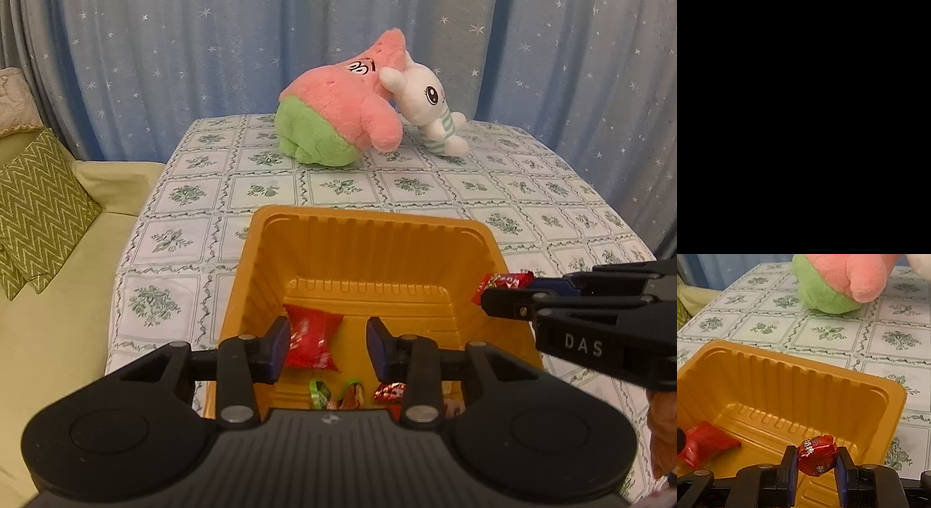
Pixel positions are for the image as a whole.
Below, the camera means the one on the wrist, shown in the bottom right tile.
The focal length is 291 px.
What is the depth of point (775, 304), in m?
0.489
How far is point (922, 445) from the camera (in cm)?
25.6
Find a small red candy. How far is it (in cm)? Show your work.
Position in the image: (817, 457)
Opposite edges: (817, 436), (817, 477)
Span in pixels = 477 - 436 = 41 px
Actual span: about 2.0 cm
Distance from the camera = focal length * actual span / span in pixels = 291 * 2.0 / 41 = 14.2 cm
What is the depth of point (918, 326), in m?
0.394
